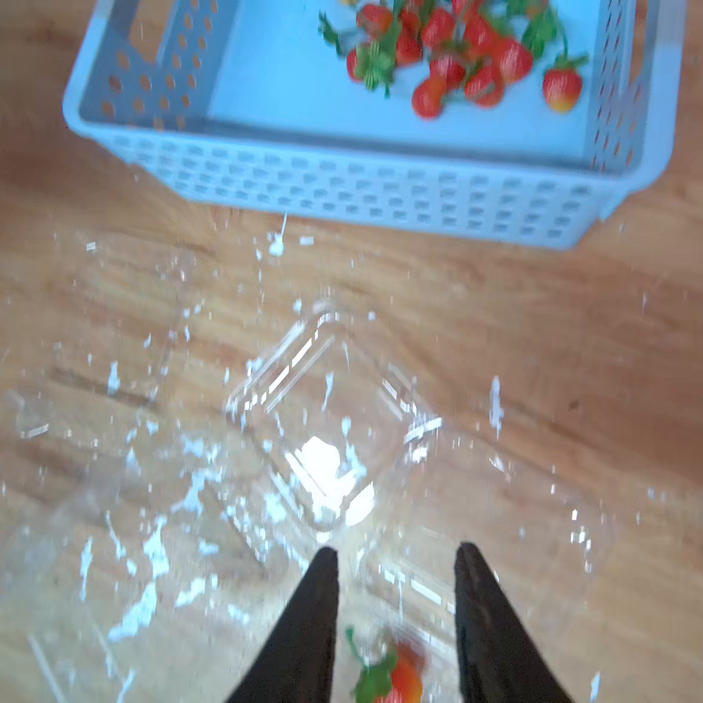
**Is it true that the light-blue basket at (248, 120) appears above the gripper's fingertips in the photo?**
Yes.

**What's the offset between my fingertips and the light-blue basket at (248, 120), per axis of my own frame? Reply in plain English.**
It's 4.4 in to the left, 3.8 in up and 10.2 in forward.

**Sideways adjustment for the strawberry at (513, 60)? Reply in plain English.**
Around 2.8 in to the right.

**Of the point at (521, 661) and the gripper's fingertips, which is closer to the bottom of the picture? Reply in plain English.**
The point at (521, 661) is closer to the bottom edge than the gripper's fingertips.

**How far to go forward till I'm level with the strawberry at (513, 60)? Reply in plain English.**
I'd say 9.6 in.

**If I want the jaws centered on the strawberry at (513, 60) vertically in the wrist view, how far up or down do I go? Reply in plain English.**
Offset is 5.0 in up.

